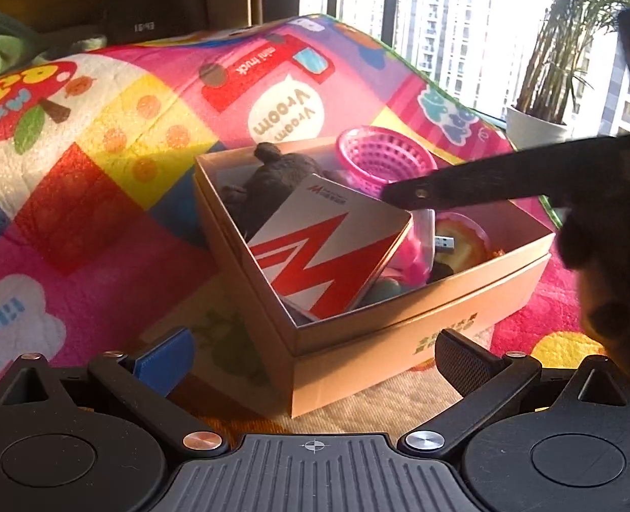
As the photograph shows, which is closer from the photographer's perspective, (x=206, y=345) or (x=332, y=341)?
(x=332, y=341)

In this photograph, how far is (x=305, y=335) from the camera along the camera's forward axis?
150 mm

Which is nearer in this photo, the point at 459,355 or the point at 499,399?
the point at 499,399

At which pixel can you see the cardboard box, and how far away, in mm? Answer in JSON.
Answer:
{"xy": [413, 341], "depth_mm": 193}

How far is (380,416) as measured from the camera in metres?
0.191

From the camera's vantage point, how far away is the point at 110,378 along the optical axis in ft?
0.261

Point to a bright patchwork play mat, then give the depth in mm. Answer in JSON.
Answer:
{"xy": [85, 169], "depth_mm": 291}

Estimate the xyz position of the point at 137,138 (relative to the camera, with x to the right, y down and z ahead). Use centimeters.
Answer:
(-16.2, -10.6, 30.6)

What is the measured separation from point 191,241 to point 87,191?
0.366 ft

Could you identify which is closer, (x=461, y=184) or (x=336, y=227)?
(x=461, y=184)

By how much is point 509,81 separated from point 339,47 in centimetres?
210.7

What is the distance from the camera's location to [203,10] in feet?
2.022

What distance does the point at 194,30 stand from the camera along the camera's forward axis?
26.09 inches

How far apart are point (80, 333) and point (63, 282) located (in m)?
0.063

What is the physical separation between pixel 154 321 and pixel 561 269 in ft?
1.154

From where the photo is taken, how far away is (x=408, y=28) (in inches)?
90.31

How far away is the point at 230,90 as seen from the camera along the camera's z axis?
13.36 inches

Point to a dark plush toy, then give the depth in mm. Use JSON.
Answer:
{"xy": [277, 185], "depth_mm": 260}

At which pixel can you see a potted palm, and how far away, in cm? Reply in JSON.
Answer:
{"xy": [565, 58], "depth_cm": 122.3}

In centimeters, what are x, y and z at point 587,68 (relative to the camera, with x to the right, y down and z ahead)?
(131.0, -87.3, 129.1)

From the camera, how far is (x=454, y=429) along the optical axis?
0.064 metres
